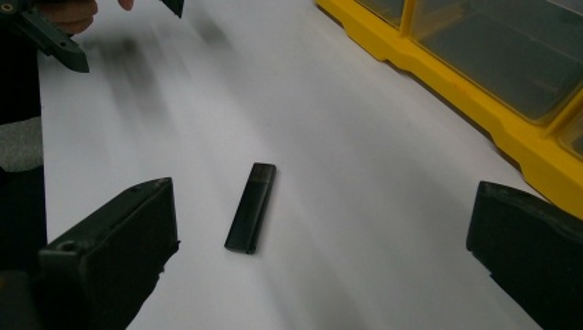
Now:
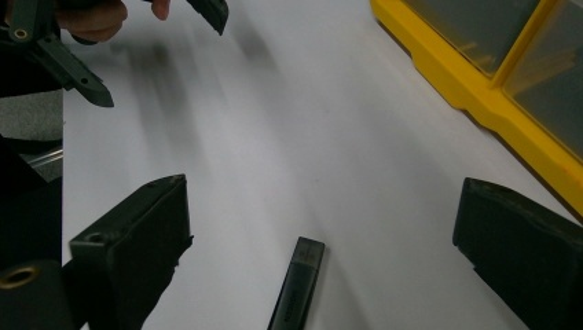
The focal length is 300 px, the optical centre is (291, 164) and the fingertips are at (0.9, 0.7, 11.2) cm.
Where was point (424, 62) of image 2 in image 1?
[352, 29]
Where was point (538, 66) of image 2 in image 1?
[433, 18]
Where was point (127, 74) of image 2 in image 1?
[99, 64]
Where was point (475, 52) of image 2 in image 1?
[389, 14]
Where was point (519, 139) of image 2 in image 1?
[425, 72]
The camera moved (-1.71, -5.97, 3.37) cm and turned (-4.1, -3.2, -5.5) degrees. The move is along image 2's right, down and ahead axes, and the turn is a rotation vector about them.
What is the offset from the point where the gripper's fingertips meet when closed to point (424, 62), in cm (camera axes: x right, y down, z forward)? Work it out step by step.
Match in image 1: (352, 29)
Lens distortion: small
With the camera's turn undone = (352, 29) rotated by (4.1, 3.2, 5.5) degrees = (387, 8)
Shift in y = 8 - 62 = -54 px
Pixels from centre = 8 - 164 = -156 px
Depth = (focal length * move down - pixels from centre * move ahead) / shift = (300 * (-5.97) - (-156) * 3.37) / (-54) = (-1791 - (-525.72)) / (-54) = -1265.28 / (-54) = 23.4 cm
Right of the camera = (x - centre x) * depth / focal length = (424 - 291) * 23.4 / 300 = 10.4 cm
Down from the camera = (y - centre y) * depth / focal length = (62 - 164) * 23.4 / 300 = -8.0 cm
Offset = (right, down, depth) - fingertips = (10.4, -8.0, 23.4) - (0.9, 0.7, 11.2) = (9.5, -8.7, 12.2) cm
Between the fingers? no
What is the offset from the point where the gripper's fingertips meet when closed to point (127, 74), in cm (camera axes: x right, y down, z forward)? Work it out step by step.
Match in image 1: (99, 64)
Lens distortion: small
With the camera's turn undone = (99, 64) rotated by (4.1, 3.2, 5.5) degrees = (128, 26)
Shift in y = 26 - 74 = -48 px
Pixels from centre = 26 - 164 = -138 px
Depth = (focal length * move down - pixels from centre * move ahead) / shift = (300 * (-5.97) - (-138) * 3.37) / (-48) = (-1791 - (-465.06)) / (-48) = -1325.94 / (-48) = 27.6 cm
Right of the camera ~ -15.3 cm
Down from the camera ~ -8.3 cm
Offset = (right, down, depth) - fingertips = (-15.3, -8.3, 27.6) - (0.9, 0.7, 11.2) = (-16.2, -9.0, 16.4) cm
Between the fingers? no
